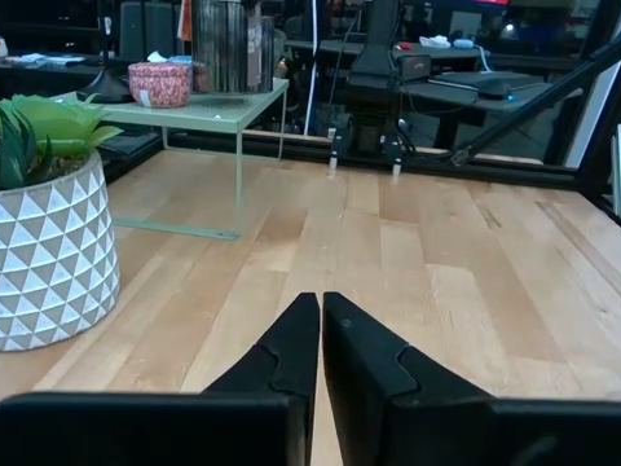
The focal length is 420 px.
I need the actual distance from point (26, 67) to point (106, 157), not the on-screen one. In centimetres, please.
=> About 172.5 centimetres apart.
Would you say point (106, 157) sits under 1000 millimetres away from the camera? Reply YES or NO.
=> YES
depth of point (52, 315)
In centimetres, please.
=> About 28.3 centimetres.
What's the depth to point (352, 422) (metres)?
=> The depth is 0.077 metres.
